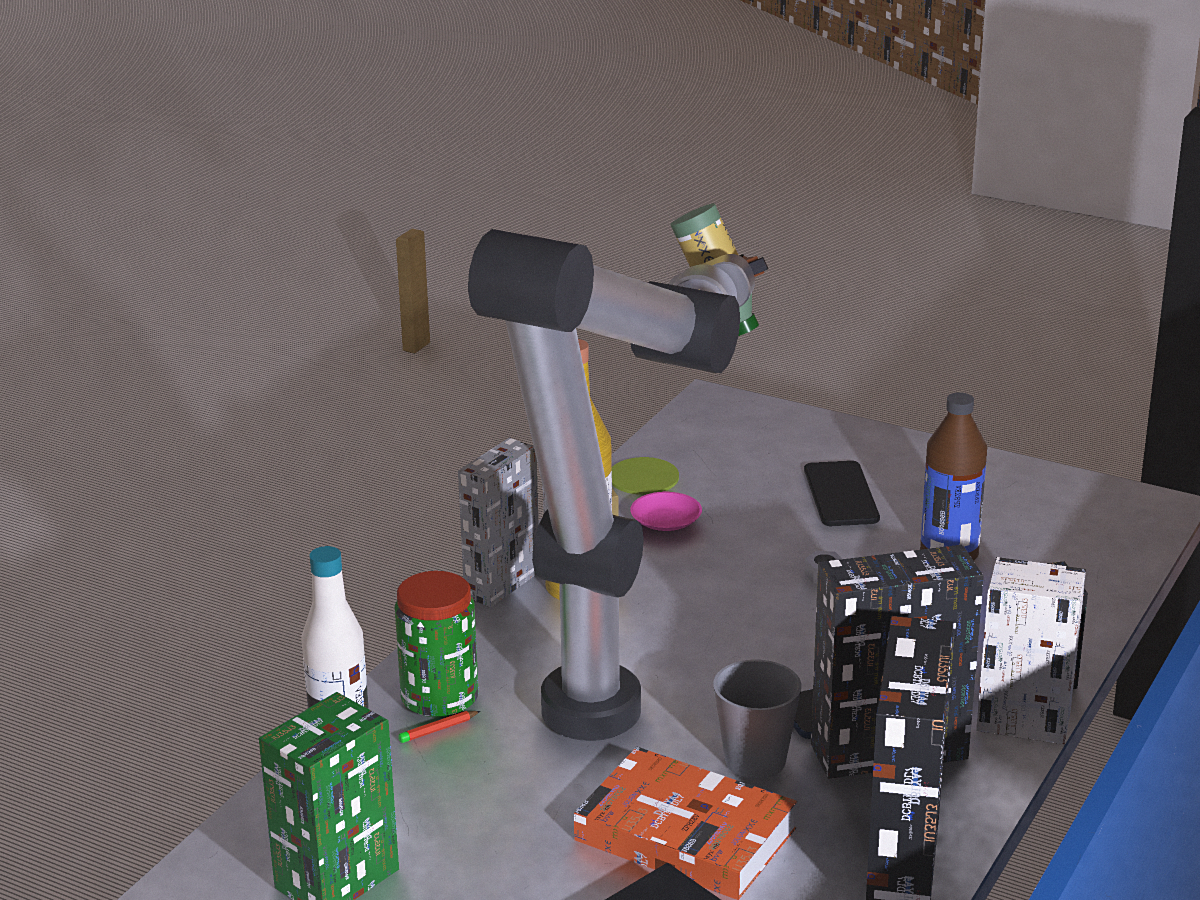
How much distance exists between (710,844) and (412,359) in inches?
113.40

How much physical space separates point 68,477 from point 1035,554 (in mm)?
2406

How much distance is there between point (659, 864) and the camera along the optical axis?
2.061m

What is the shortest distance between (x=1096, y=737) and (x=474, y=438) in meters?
1.483

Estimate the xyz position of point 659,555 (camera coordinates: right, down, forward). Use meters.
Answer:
(0.069, 0.122, 2.557)

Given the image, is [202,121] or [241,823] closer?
[241,823]

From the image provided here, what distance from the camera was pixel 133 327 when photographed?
4986 millimetres

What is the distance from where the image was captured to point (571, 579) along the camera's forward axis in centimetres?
217.0

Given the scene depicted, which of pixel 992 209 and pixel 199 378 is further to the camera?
pixel 992 209

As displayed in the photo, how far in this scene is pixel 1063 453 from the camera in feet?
14.497

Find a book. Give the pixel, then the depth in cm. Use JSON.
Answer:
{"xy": [686, 821], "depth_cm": 207.7}

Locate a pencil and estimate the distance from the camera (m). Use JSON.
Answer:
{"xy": [436, 726], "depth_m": 2.257}

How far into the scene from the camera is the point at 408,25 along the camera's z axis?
22.511 feet

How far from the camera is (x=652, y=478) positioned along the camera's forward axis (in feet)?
8.879

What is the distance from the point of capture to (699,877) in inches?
80.34

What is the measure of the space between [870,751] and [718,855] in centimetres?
22.7

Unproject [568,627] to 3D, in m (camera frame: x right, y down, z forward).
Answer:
(-0.031, 0.177, 2.210)

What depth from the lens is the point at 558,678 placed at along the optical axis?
2281mm

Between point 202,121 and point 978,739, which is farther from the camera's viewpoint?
point 202,121
